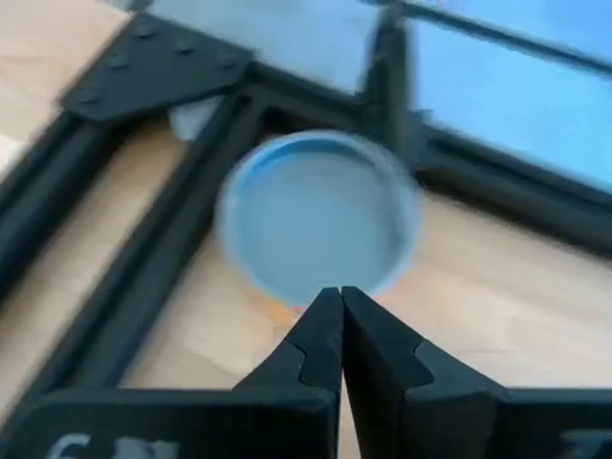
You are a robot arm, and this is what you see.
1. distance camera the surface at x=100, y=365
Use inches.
about 5.1 in
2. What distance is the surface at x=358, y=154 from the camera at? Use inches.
about 5.7 in
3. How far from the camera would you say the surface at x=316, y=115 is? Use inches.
about 6.7 in
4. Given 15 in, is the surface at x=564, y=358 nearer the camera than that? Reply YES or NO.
YES
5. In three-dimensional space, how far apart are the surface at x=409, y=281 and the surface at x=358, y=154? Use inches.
about 2.1 in
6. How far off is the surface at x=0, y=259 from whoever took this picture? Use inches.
about 5.5 in
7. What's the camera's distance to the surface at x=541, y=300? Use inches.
about 6.4 in
